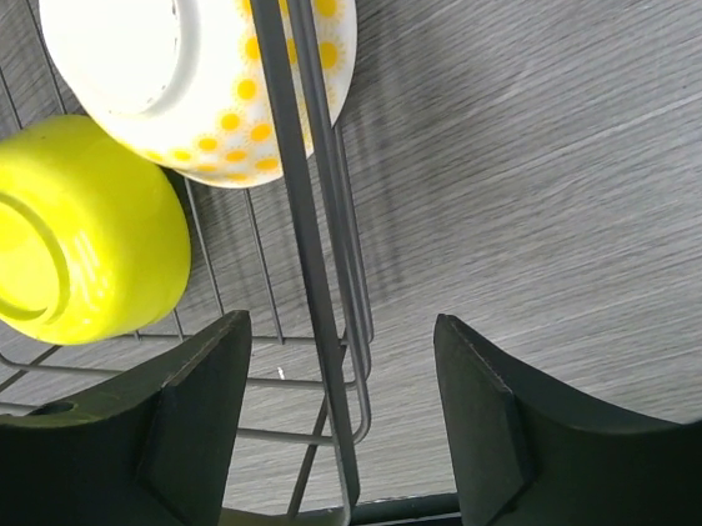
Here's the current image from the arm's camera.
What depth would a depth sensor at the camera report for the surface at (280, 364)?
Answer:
27.3 cm
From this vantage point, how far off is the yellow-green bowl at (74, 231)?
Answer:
18.8 cm
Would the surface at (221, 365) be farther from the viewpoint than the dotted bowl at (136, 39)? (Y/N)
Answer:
N
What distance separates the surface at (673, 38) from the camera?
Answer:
16.6 cm
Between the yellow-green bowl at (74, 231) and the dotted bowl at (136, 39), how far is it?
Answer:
8.4 cm
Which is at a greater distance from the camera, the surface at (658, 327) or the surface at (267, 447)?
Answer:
the surface at (267, 447)
